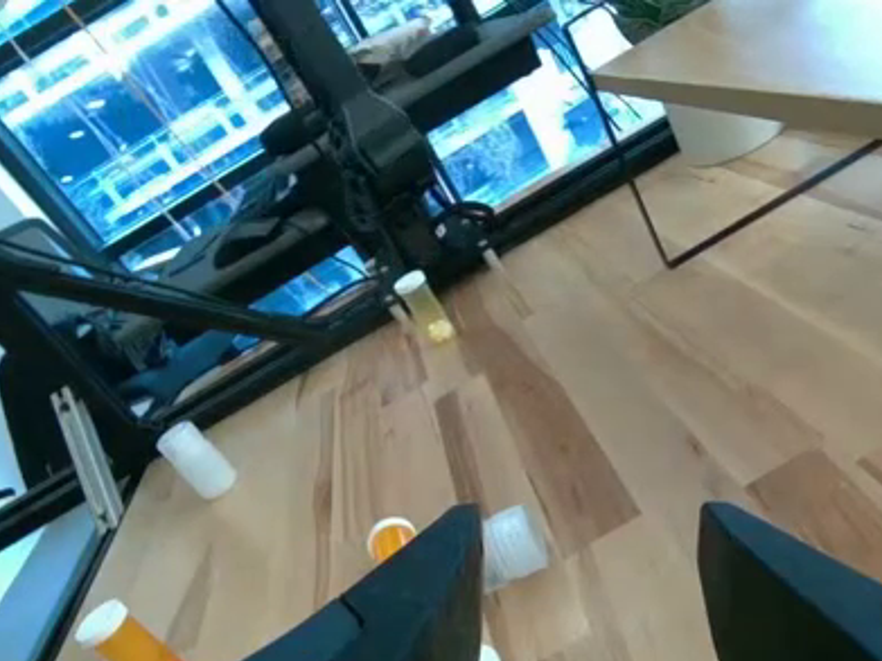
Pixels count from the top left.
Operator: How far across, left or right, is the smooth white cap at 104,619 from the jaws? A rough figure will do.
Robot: left 24 cm
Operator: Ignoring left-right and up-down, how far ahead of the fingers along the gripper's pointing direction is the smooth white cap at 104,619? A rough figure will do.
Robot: 22 cm
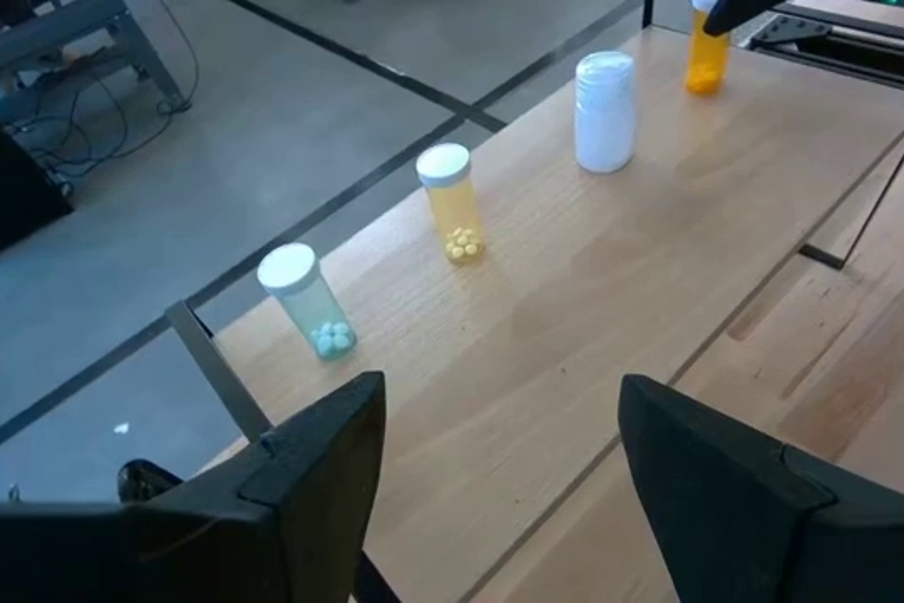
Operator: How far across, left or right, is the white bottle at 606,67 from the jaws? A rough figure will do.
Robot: right 7 cm
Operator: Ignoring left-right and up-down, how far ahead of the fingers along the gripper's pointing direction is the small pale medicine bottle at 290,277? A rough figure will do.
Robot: 13 cm
